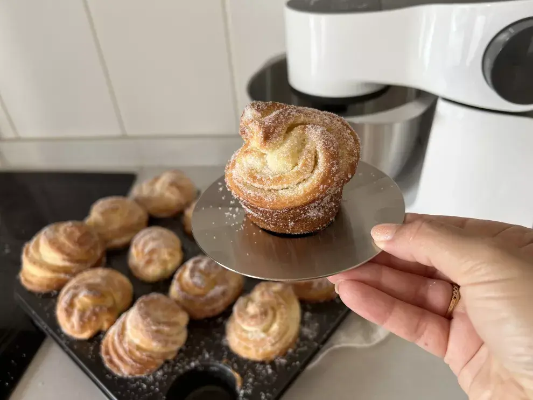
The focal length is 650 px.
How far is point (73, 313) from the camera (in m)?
0.494
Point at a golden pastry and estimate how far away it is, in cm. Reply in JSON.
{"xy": [292, 166], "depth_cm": 36.3}
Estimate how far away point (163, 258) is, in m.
0.538
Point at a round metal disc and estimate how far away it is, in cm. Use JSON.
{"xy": [302, 249], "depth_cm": 37.0}
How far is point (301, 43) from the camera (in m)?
0.440
